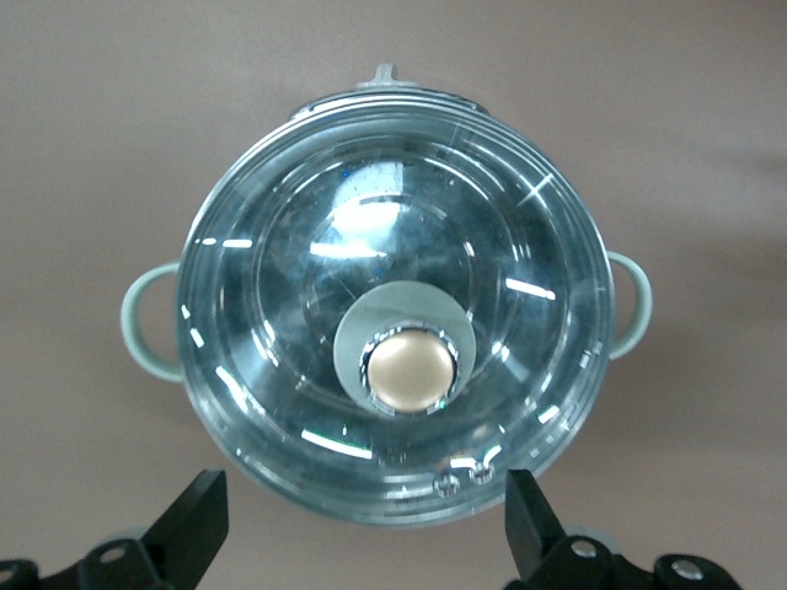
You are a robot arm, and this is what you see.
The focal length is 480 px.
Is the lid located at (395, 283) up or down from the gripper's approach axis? up
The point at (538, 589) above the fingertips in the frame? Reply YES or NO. NO.
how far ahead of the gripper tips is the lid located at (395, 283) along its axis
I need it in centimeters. 7.2
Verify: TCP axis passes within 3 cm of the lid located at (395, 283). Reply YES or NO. NO.
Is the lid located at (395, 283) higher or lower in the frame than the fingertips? Higher.
